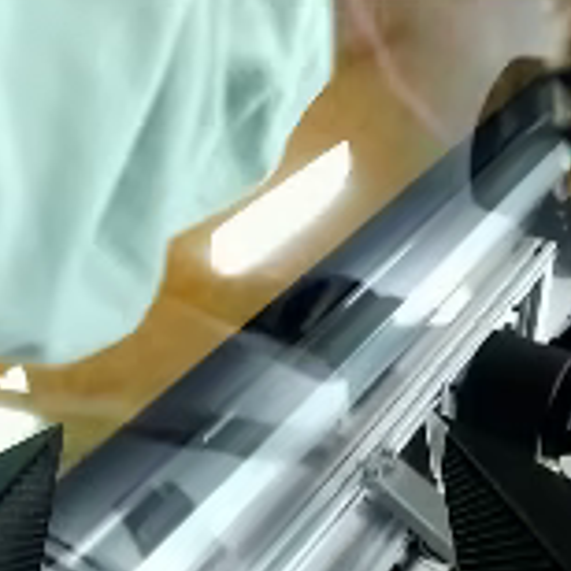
Input: What is the depth value of the surface at 491,317?
Output: About 77.9 centimeters.
Input: Which one is more in the foreground, the surface at 506,431 or the surface at 150,228?
Output: The surface at 150,228.
Input: Could you estimate how far the surface at 164,268 is from the camera?
Output: About 42.8 centimeters.
Input: What is the distance between the surface at 164,268 and the surface at 213,246, measured point to point?
Output: About 3.8 centimeters.
